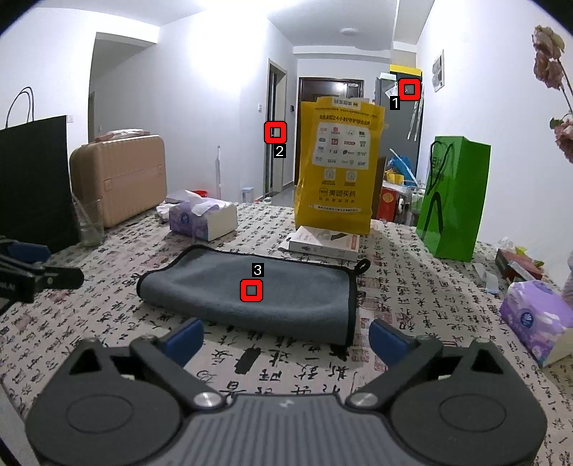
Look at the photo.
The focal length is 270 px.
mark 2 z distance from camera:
3.94 meters
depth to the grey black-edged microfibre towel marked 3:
0.36 meters
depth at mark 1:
2.38 meters
